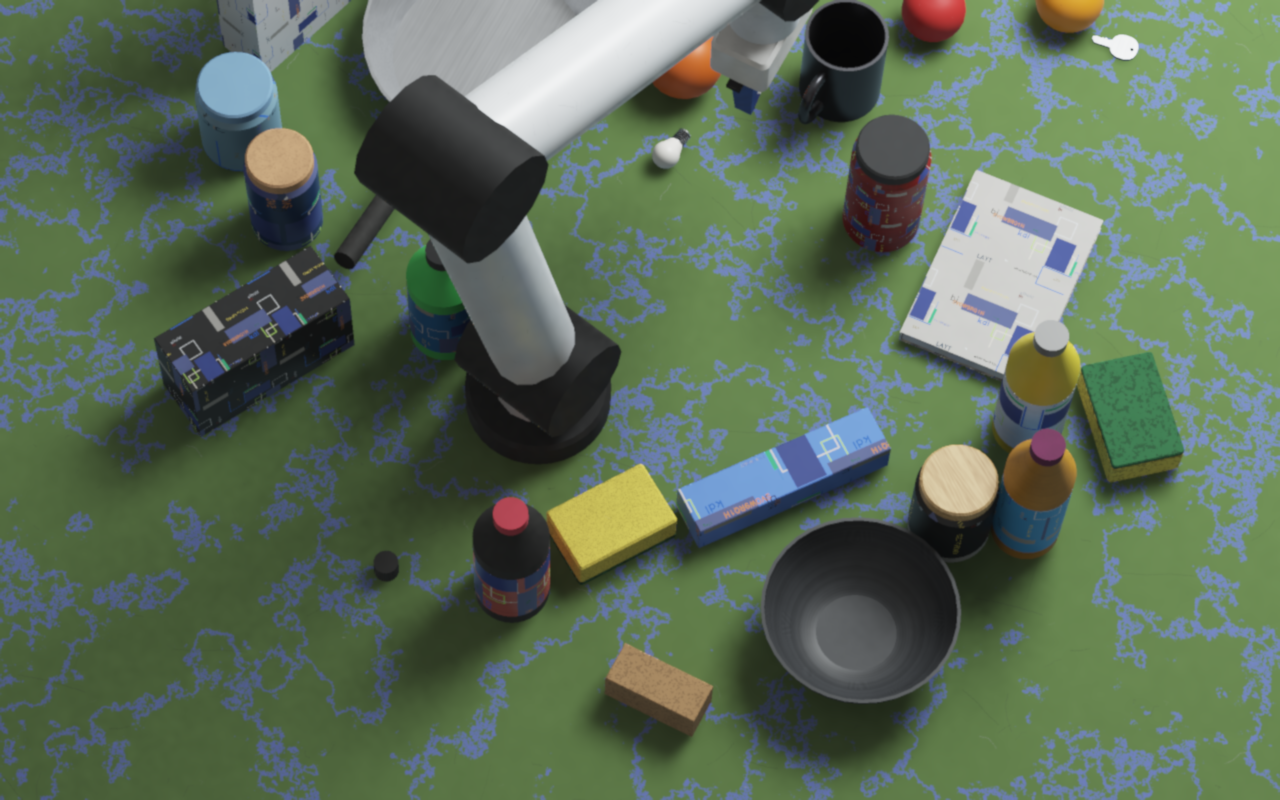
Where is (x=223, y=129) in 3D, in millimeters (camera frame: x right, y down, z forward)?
(-383, -249, 3474)

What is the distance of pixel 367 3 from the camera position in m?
3.63

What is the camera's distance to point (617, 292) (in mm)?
3504

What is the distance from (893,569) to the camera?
336.9 centimetres

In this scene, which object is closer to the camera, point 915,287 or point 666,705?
point 666,705

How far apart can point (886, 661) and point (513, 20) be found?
73.9 centimetres

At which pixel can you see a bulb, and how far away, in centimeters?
(670, 149), 354.2 centimeters

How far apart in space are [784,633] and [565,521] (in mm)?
219

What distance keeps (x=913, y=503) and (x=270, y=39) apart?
756 millimetres

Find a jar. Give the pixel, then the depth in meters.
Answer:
[954, 501], 3.306 meters

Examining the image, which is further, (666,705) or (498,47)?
(498,47)

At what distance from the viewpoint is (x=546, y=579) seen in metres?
3.32

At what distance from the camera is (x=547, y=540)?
3.27 metres

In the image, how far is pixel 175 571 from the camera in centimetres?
337.4

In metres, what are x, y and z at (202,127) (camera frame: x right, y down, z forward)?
(-0.406, -0.253, 3.504)

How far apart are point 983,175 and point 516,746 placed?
71.1 cm

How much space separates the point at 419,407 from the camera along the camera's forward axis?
344.9 cm

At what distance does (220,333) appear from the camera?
337.0 cm
